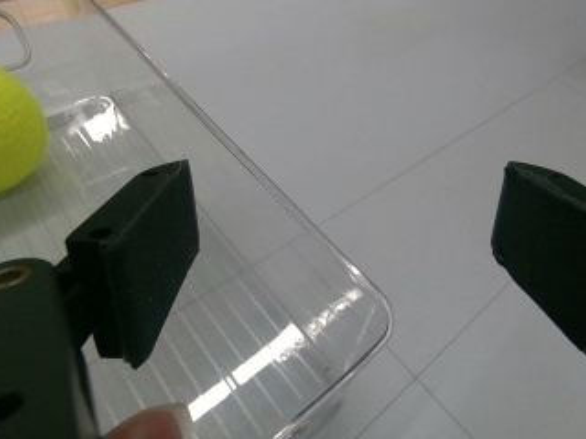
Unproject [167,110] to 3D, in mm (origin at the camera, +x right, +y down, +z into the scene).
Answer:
(-86, -75, 279)

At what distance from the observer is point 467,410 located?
16.5 centimetres

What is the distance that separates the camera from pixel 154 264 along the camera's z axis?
0.277 feet

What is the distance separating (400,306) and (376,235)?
4.4 centimetres

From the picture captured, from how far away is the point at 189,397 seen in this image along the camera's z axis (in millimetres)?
161

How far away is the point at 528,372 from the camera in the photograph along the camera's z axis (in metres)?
0.177

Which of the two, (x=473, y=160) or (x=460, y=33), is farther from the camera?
(x=460, y=33)

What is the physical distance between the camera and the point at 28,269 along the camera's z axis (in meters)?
0.073

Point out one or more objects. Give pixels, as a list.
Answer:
- clear tray (299, 310)

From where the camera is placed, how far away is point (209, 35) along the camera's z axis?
34.9 cm

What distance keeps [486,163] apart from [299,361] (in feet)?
0.623

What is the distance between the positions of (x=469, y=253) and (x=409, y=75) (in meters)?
0.180

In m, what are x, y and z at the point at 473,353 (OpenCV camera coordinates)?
(0.085, 0.063, 0.181)

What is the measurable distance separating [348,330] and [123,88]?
0.767 ft

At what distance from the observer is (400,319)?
190 mm

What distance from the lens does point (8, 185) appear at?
215 millimetres

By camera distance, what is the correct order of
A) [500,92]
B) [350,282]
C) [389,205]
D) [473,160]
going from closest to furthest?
[350,282]
[389,205]
[473,160]
[500,92]

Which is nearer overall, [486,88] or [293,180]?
[293,180]
